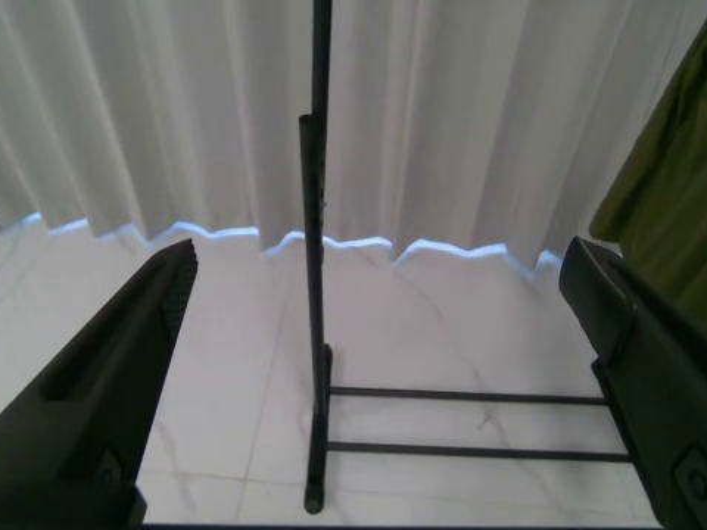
Q: Estimate the distance from the camera to pixel column 435, row 21. Use inches. No need to be exact. Number only.
A: 44
Q: I'd like the distance from the camera to pixel column 507, row 427. Use inches. No need to be exact. Number only.
A: 45
Q: Between pixel column 351, row 295 and pixel column 156, row 471, which is at greater depth?
A: pixel column 351, row 295
Q: Give the depth of pixel column 500, row 256 relative to the camera. Use inches. No need to be exact. Number only.
A: 63
Q: Compare the depth of pixel column 223, row 39 and pixel column 447, row 276. Which is farther?
A: pixel column 447, row 276
